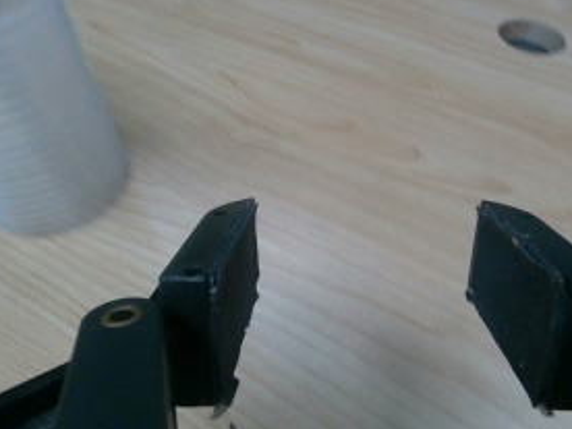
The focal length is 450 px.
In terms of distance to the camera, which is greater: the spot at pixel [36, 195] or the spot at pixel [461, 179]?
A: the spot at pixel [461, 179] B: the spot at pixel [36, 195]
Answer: A
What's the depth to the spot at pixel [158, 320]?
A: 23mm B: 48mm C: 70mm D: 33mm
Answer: C
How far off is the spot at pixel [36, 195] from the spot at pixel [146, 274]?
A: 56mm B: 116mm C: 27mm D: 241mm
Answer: A
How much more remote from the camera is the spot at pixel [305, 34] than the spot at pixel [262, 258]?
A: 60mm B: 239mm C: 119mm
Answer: C
